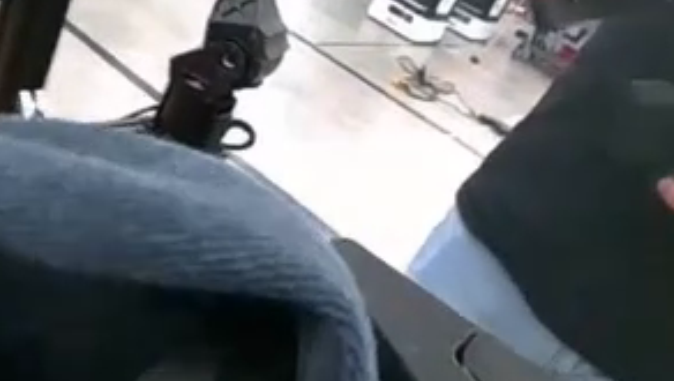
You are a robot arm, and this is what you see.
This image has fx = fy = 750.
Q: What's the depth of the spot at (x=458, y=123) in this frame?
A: Looks like 4.20 metres.
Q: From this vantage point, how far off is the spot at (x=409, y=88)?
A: That's 4.32 metres.
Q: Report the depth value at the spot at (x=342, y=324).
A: About 0.08 metres.
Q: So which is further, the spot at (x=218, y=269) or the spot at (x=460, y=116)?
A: The spot at (x=460, y=116) is more distant.
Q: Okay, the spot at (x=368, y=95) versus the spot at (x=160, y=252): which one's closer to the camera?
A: The spot at (x=160, y=252) is closer.
